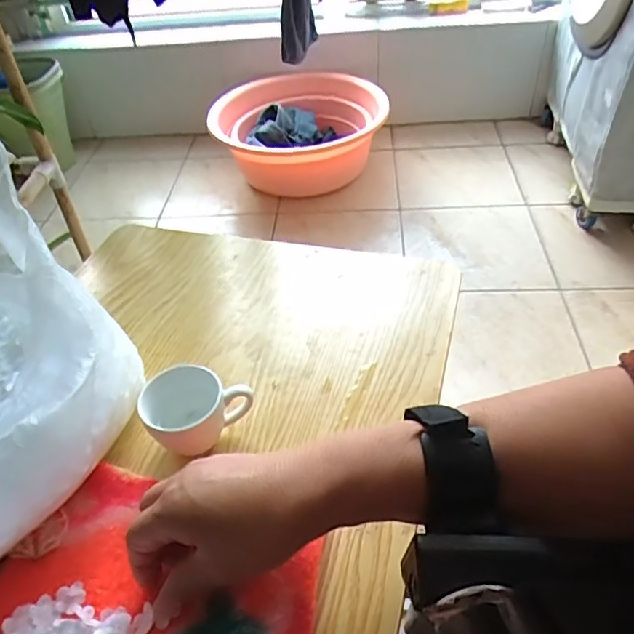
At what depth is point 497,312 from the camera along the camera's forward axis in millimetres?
1083

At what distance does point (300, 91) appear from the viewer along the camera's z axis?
1490 millimetres

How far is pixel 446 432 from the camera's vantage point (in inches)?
11.45

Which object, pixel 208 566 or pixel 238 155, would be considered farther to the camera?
pixel 238 155

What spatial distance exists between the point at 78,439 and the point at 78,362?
4.7 cm

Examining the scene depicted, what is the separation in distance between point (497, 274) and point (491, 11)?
0.866 m

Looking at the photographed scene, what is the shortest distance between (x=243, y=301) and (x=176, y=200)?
1048 mm

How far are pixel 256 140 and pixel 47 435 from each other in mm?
1145

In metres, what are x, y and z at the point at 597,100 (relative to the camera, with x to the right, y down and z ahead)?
(0.578, -0.446, 1.134)

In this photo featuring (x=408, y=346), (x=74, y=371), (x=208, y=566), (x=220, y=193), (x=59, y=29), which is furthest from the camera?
(x=59, y=29)

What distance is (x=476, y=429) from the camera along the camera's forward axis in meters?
0.291

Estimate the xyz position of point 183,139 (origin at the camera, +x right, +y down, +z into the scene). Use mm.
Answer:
(-403, -537, 1661)

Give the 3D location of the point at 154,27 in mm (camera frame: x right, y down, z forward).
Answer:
(-418, -744, 1415)

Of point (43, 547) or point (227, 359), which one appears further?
point (227, 359)

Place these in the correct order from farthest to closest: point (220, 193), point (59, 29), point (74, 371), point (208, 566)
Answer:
point (59, 29) > point (220, 193) > point (74, 371) > point (208, 566)

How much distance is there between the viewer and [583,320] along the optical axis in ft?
3.515

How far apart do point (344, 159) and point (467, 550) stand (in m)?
1.134

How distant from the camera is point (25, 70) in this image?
1.466 meters

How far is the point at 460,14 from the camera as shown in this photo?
1501 millimetres

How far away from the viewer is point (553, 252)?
1224 millimetres

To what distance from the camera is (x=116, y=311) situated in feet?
1.780

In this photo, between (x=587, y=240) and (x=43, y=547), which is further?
(x=587, y=240)

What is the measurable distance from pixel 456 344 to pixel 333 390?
63.7cm
